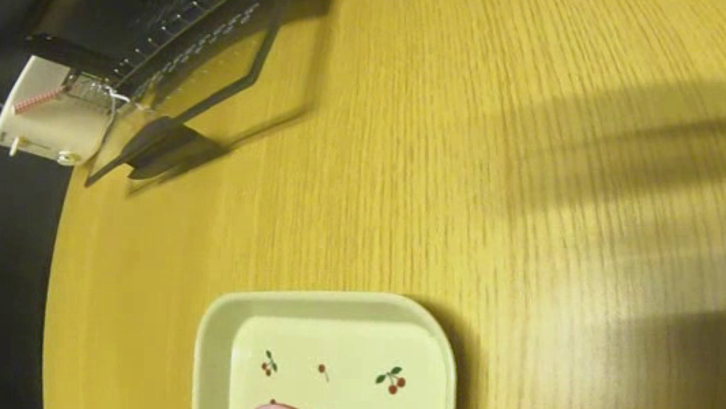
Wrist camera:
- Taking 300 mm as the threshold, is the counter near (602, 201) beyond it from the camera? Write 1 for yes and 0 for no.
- 0
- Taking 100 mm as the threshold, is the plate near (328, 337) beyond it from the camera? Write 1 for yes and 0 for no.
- 1
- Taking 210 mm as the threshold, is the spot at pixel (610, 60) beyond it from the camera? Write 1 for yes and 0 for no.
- 0
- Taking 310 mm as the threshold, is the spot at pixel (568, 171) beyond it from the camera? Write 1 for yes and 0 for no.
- 0
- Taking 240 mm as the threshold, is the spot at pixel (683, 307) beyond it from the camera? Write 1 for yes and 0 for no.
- 0
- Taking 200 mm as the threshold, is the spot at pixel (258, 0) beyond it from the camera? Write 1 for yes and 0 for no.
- 1
